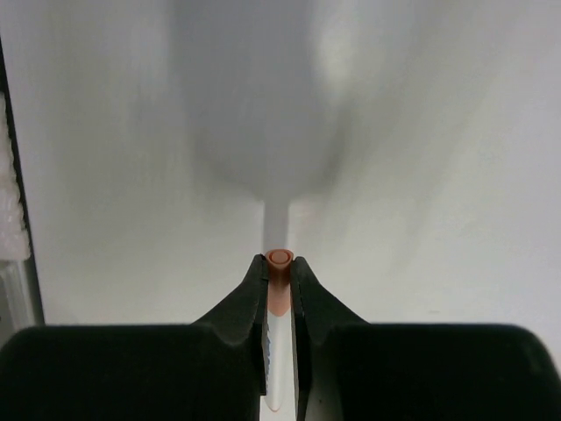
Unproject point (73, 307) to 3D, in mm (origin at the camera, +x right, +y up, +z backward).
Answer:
(-130, -56, -207)

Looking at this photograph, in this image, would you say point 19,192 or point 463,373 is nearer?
point 463,373

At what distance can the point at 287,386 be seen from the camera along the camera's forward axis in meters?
0.247

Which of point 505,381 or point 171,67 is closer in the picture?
point 505,381

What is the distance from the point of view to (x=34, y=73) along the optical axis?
14.5 centimetres

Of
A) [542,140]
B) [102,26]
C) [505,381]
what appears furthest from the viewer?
[542,140]

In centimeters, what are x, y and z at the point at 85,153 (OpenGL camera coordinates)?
(-9.6, 2.9, -16.2)

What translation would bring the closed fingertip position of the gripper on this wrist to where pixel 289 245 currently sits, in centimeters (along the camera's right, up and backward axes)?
(0.4, 0.5, -4.1)

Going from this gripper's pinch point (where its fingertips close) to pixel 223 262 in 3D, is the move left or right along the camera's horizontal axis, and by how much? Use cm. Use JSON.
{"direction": "left", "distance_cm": 3.3}

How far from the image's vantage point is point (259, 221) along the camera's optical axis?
18.2cm

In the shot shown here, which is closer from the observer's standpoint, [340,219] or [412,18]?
[412,18]

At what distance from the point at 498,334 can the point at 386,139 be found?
14.0 centimetres

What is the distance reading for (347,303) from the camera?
21.1cm

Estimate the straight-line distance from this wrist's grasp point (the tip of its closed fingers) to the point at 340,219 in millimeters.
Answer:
50

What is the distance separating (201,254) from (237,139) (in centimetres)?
6.9

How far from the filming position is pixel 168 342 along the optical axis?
3.3cm

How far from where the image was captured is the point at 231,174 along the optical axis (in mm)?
169

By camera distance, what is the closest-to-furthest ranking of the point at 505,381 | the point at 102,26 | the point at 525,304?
the point at 505,381 → the point at 102,26 → the point at 525,304

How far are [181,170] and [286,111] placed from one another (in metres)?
0.058

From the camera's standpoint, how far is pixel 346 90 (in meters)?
0.152

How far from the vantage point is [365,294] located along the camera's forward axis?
0.683ft

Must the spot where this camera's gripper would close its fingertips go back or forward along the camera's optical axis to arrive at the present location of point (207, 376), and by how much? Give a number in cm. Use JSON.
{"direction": "back", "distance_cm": 10.3}

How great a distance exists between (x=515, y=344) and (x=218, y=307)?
72 mm

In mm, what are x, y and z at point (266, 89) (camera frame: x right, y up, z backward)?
(-9, 55, -151)

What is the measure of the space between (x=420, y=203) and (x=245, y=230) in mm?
93

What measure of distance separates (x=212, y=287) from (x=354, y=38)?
0.149 metres

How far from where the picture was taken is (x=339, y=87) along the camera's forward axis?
0.151 m
